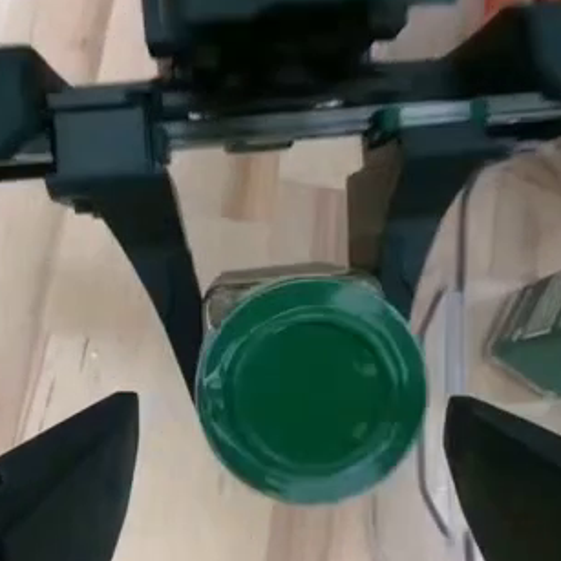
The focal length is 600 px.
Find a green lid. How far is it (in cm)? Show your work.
Pixel: (309, 390)
Edges: (309, 276), (309, 503)
Size in pixels = 503 - 276 = 227 px
True size ≈ 4.5 cm
Distance from the camera = focal length × true size / size in pixels = 600 × 4.5 / 227 = 11.9 cm
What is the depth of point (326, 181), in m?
0.310
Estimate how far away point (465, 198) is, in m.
0.328
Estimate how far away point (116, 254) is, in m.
0.287
